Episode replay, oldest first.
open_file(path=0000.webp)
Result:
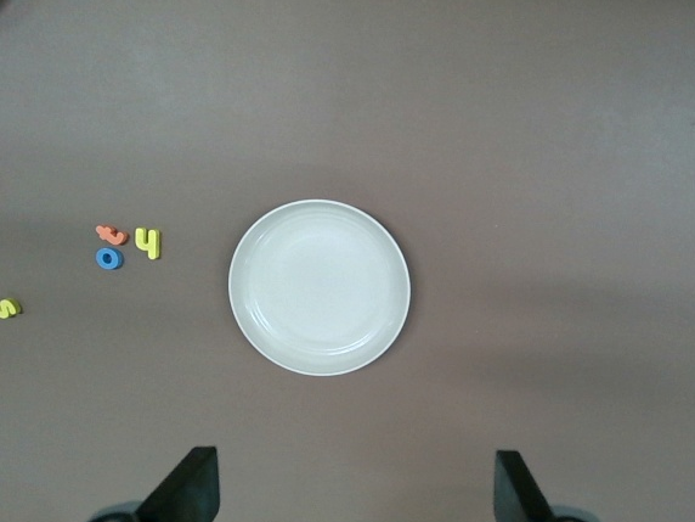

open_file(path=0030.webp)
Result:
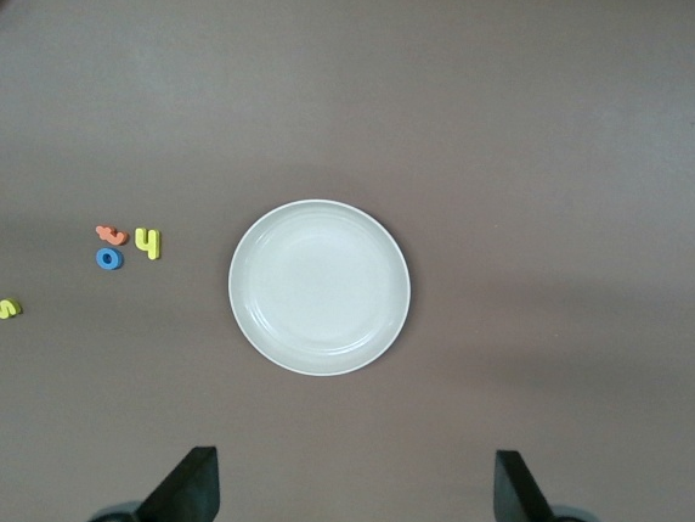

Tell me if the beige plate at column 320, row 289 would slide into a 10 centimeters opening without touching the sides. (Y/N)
N

